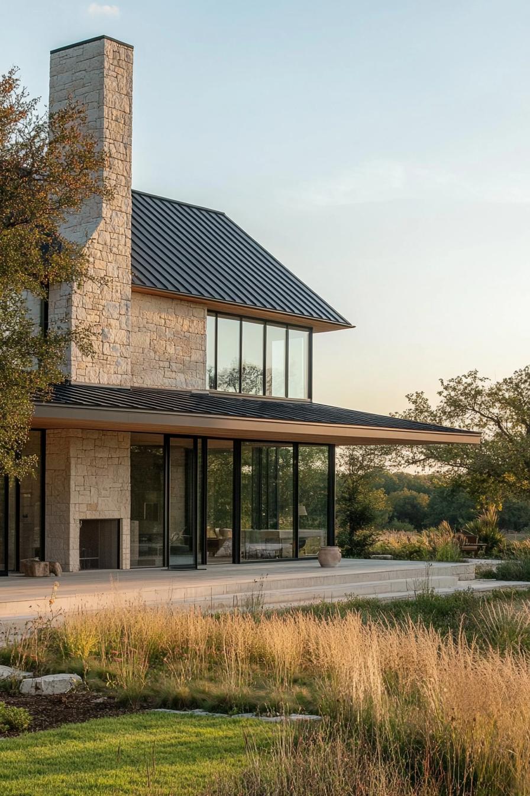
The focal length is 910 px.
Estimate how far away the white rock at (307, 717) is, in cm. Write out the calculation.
Edge pixels: (289, 717), (321, 717)
Physical size ≈ 24.2 cm
Size in the image = 321 − 289 = 32 px
Distance = focal length × physical size ÷ size in the image = 910 × 24.2 ÷ 32 = 688.2 cm
